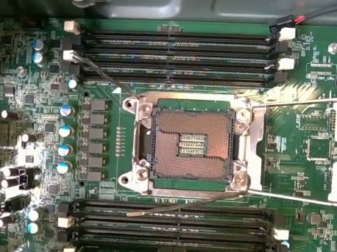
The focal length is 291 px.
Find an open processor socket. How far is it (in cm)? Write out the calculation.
Location: (192, 141)
Edges: (241, 191), (246, 98)
Size in the image = √((246 − 241)² + (191 − 98)²) = 93 px
Real size ≈ 6.7 cm
Distance from the camera = focal length × real size ÷ size in the image = 291 × 6.7 ÷ 93 = 21.0 cm
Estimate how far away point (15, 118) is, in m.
0.215
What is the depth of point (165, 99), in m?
0.213
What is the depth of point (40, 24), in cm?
21.7
